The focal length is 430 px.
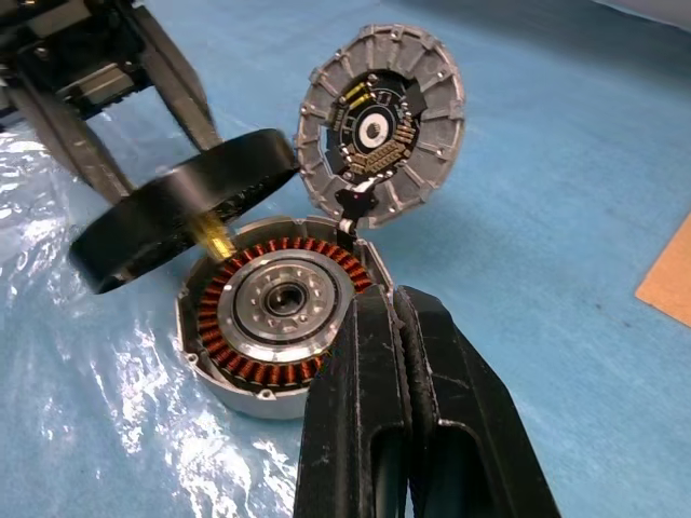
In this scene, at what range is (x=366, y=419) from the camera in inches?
2.32

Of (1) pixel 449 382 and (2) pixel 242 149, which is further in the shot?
(2) pixel 242 149

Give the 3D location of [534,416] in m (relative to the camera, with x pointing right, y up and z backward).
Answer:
(0.081, -0.065, -0.177)

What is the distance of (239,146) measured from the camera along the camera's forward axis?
135 millimetres

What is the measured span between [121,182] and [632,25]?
469 mm

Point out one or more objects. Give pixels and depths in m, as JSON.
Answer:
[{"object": "housing", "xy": [283, 308], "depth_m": 0.176}, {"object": "lid", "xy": [416, 108], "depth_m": 0.186}]

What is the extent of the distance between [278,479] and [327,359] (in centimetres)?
11.2

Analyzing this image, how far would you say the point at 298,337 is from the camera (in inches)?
6.55

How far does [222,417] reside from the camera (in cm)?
17.8

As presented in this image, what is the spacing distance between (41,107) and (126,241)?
0.065 meters

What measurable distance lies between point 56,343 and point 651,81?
0.441 meters

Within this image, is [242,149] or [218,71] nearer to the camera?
[242,149]

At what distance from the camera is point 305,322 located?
0.170 metres

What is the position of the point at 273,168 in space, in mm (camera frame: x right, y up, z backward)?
(-22, 30, -142)

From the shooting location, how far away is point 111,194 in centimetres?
14.2

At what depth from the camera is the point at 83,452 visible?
0.553ft

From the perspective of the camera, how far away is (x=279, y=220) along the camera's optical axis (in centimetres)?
20.4

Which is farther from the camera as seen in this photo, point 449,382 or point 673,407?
point 673,407
